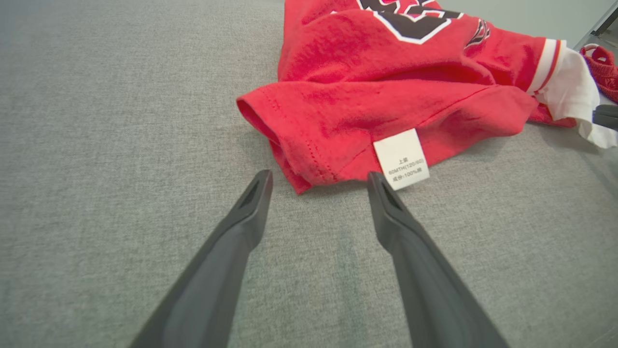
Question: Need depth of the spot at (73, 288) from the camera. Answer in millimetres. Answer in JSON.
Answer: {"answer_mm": 97}

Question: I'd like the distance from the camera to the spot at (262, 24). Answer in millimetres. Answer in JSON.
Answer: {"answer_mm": 263}

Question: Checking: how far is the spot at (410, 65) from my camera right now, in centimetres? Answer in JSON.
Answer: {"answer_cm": 14.2}

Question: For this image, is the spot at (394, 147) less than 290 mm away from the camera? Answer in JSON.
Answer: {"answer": true}

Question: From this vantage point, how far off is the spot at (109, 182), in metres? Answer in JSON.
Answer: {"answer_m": 0.124}

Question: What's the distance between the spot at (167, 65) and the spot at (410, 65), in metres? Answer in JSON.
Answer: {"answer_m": 0.183}

